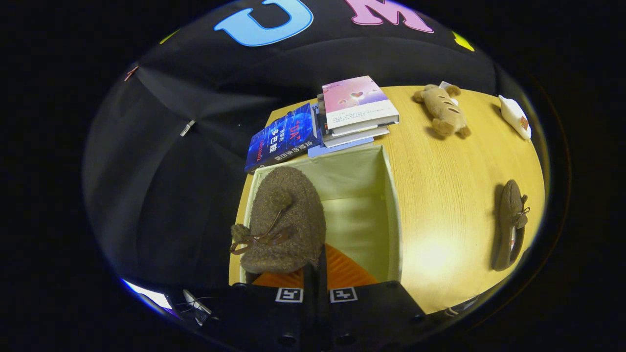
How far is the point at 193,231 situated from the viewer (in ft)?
1.912

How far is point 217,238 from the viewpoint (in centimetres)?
67.1

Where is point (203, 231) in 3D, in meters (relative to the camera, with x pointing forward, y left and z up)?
(0.624, 0.570, -0.286)

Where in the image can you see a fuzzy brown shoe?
(281, 220)

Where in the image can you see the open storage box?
(393, 205)

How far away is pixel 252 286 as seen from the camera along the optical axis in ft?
0.217

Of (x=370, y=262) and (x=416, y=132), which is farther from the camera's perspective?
(x=416, y=132)

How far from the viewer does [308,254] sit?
111 mm

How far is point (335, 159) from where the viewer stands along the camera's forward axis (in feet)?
0.687

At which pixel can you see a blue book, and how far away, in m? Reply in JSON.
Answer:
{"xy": [284, 137], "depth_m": 0.422}

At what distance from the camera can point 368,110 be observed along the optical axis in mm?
310

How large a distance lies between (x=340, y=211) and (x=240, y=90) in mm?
730

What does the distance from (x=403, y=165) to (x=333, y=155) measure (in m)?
0.214

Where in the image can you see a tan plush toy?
(443, 109)

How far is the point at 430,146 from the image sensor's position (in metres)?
0.313

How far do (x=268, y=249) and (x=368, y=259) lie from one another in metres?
0.233

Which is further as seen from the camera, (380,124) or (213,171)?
(213,171)

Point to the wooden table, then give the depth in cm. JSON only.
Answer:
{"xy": [440, 195], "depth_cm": 26.2}

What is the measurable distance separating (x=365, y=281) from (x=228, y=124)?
3.119 ft

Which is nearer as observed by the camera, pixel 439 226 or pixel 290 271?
pixel 290 271

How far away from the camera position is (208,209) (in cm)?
67.2

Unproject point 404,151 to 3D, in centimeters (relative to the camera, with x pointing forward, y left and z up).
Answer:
(33.9, -21.1, 8.6)
